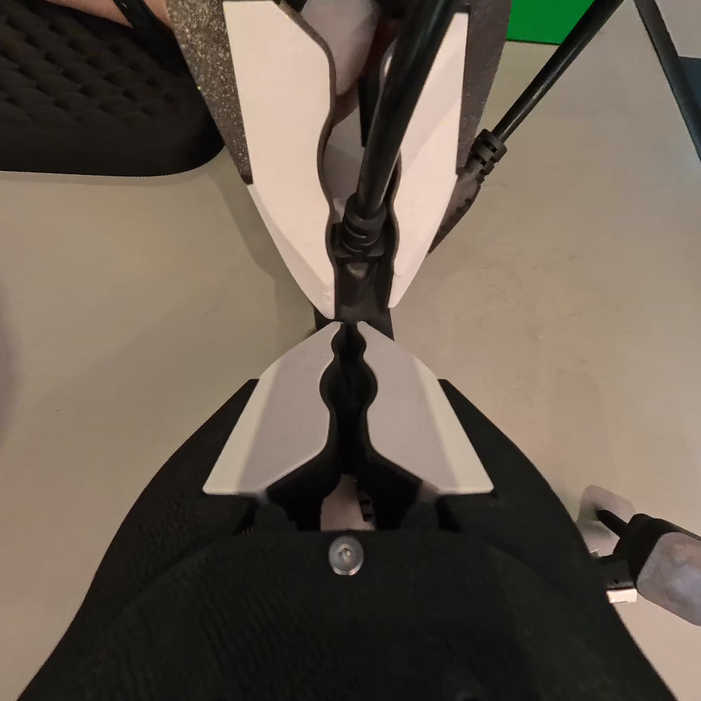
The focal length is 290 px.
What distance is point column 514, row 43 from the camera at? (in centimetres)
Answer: ~25 cm
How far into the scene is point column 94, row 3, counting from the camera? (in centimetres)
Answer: ~16 cm
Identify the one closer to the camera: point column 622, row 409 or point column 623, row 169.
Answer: Point column 622, row 409
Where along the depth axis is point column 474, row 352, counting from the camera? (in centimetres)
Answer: ~18 cm
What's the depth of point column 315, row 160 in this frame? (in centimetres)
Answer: ~9 cm
